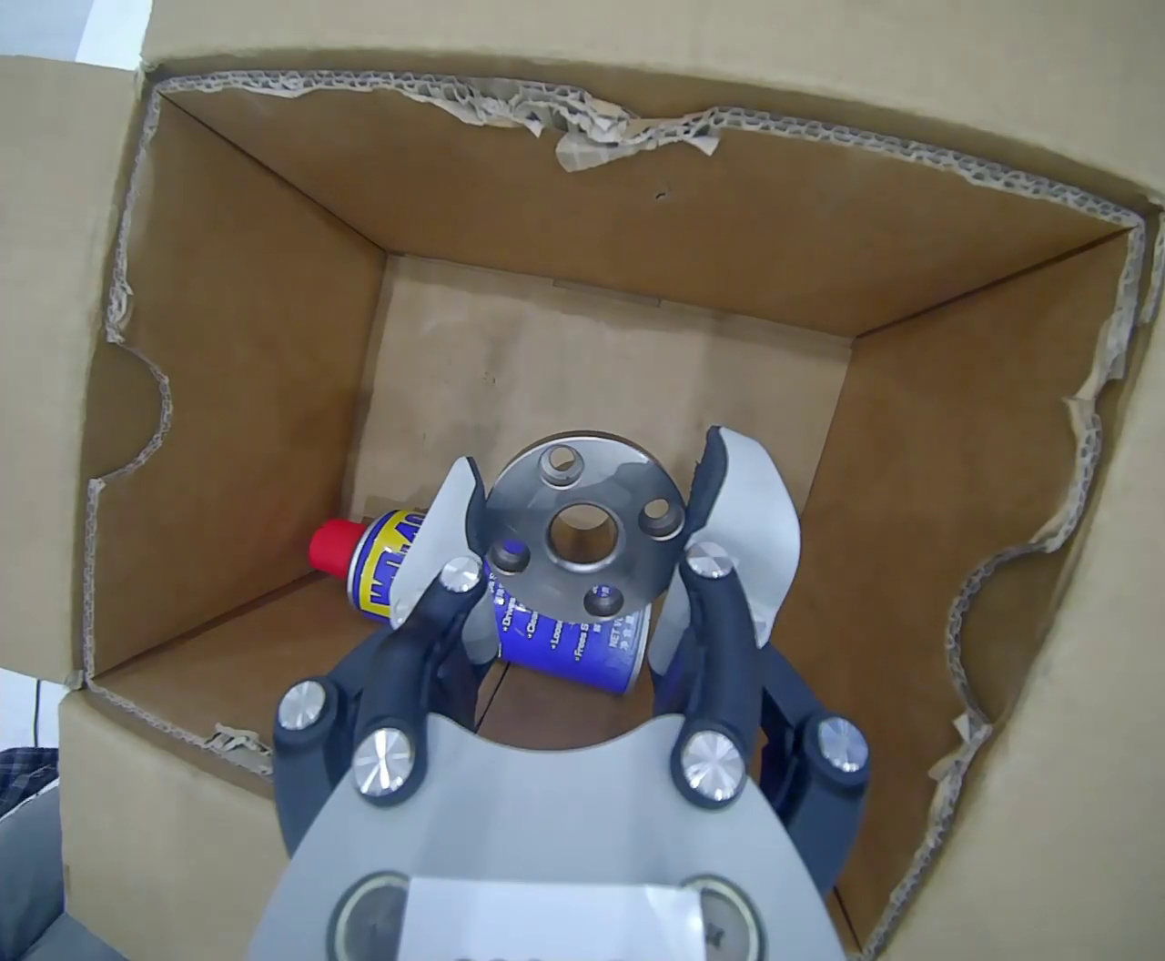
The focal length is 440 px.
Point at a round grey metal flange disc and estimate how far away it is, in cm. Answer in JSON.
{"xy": [612, 475], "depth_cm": 10.8}
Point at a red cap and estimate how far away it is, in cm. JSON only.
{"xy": [333, 545], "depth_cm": 24.3}
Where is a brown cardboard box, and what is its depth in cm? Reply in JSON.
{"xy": [341, 285], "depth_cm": 24.0}
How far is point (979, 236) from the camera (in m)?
0.116
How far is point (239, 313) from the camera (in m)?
0.185
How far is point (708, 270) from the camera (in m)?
0.193
